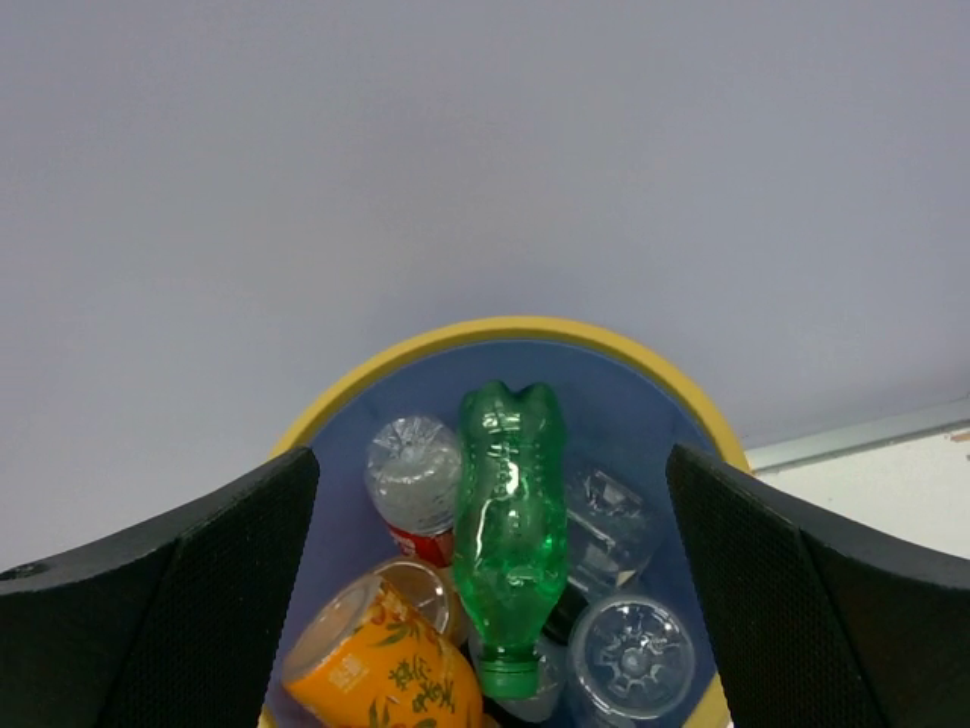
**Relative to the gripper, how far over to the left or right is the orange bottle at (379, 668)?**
left: 0.049 meters

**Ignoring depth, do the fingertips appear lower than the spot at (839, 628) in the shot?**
no

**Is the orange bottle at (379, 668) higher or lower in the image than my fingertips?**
lower

